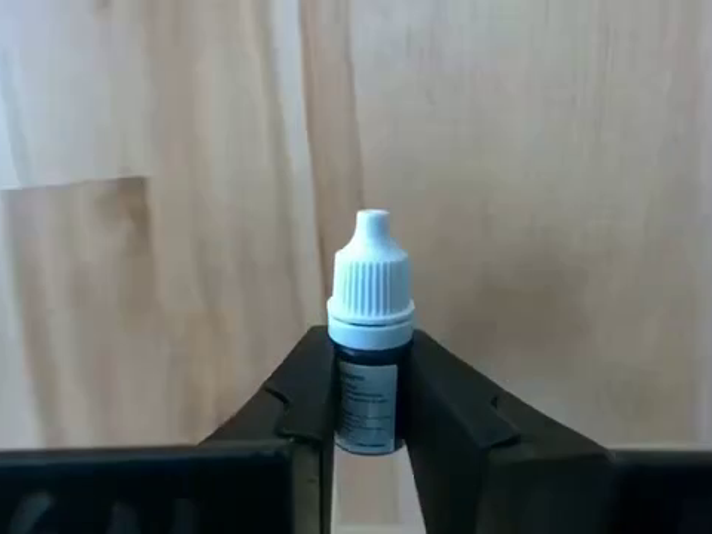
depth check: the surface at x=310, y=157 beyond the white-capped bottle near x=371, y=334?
Yes.
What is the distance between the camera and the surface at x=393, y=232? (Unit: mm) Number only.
122
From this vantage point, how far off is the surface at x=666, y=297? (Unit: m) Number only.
0.120
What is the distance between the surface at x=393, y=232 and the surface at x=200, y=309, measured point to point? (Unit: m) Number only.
0.055
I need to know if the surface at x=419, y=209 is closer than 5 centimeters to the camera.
No.
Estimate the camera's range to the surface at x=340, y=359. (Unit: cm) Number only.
9.2
